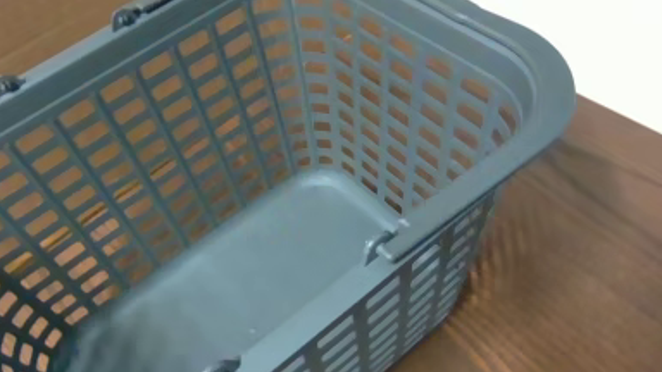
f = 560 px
Question: the spot at pixel <271, 124> or the spot at pixel <76, 197> nearer to camera
Answer: The spot at pixel <76, 197>

Question: Please determine whether the spot at pixel <9, 303> is closer to the camera than the spot at pixel <533, 176>.
Answer: Yes

Question: Could you work out the distance between the spot at pixel <9, 303> and the spot at pixel <211, 133>? A rough figure will do.
Answer: 24 cm

Question: Now find how far the spot at pixel <618, 307> is from the spot at pixel <271, 124>. A rough figure will do.
Answer: 37 cm

Question: I need the actual distance from the spot at pixel <533, 176> to the spot at pixel <76, 197>, not the on-screen one. A rough figure will do.
Answer: 47 cm

Question: the spot at pixel <43, 38> further than 30 cm from cam
Answer: Yes

Question: Estimate how far from the lens the spot at pixel <211, 133> is. A rough figure will do.
Answer: 51 cm

